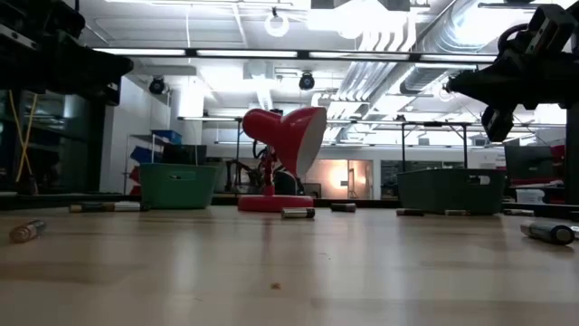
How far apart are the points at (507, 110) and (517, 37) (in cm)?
10.2
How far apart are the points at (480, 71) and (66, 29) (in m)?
0.548
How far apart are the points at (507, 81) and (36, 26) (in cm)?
57.3
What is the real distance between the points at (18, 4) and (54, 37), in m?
0.118
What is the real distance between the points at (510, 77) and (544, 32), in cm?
5.5
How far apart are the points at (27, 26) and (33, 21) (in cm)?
1.0
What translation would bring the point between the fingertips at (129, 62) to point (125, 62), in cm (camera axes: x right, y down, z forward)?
-0.3, 0.2, -0.5
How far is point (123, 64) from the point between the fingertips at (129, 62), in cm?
0.8
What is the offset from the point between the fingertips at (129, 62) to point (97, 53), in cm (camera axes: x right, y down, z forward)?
-3.3, -0.7, -1.1
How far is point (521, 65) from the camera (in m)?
0.364
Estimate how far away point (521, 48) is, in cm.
40.4
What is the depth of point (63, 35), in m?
0.340
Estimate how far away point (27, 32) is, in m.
0.342
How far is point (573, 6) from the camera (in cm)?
39.2
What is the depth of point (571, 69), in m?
0.361
